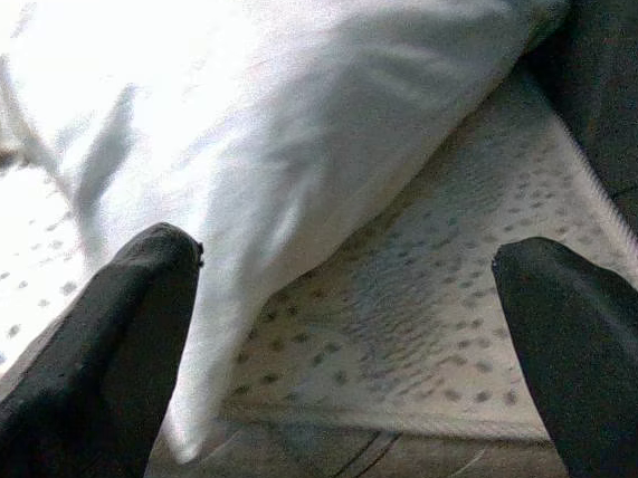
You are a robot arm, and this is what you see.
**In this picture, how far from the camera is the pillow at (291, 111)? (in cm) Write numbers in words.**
Twenty centimetres

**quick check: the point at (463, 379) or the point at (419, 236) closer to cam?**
The point at (463, 379)

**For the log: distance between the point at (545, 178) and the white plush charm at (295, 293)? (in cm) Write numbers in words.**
Not visible

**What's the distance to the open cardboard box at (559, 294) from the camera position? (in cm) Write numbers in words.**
Not in the image

